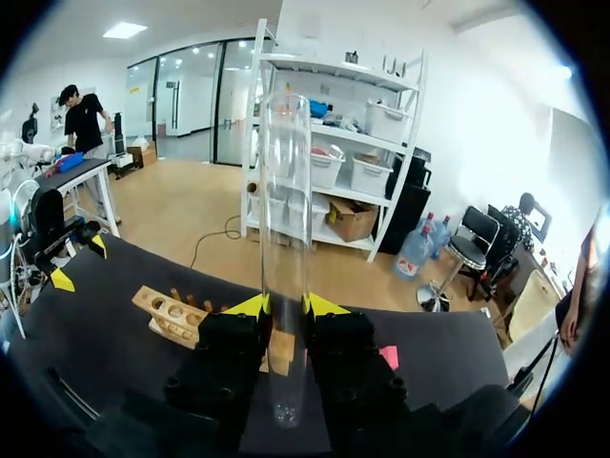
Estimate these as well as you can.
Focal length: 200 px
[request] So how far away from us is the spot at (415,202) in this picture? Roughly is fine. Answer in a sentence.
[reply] The z-distance from the camera to the spot at (415,202) is 148 cm.
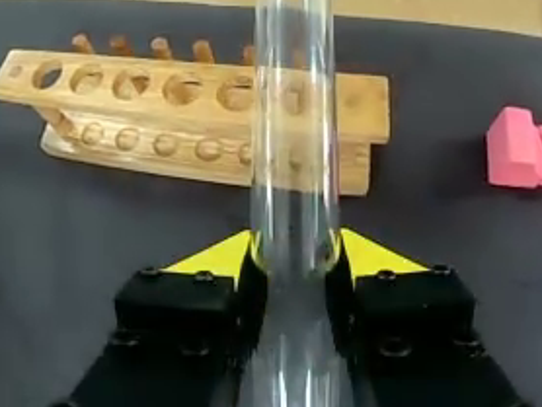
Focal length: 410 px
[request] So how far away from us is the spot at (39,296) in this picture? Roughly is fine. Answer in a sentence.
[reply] The z-distance from the camera to the spot at (39,296) is 26 cm.
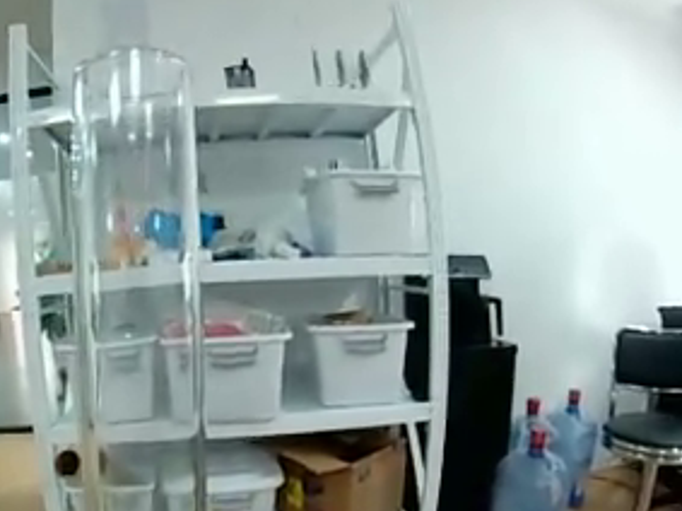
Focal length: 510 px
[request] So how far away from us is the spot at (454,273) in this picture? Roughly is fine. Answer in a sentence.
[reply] The z-distance from the camera to the spot at (454,273) is 185 cm.
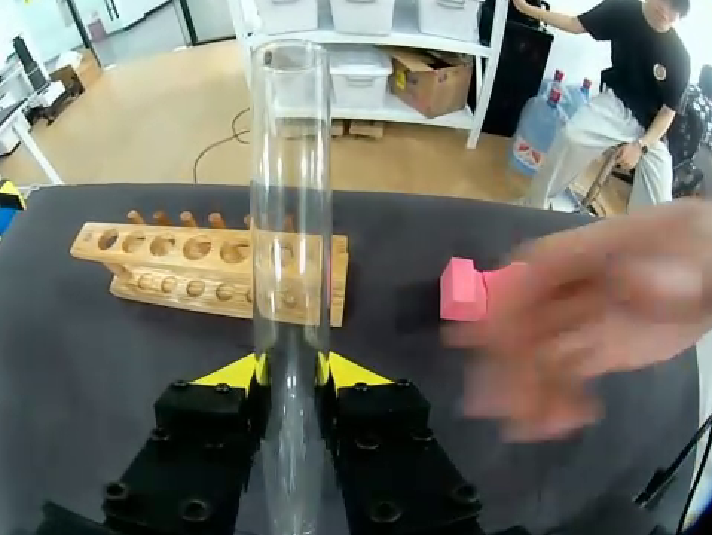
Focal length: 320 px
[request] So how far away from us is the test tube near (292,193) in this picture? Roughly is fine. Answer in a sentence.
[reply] The z-distance from the camera to the test tube near (292,193) is 9 cm.
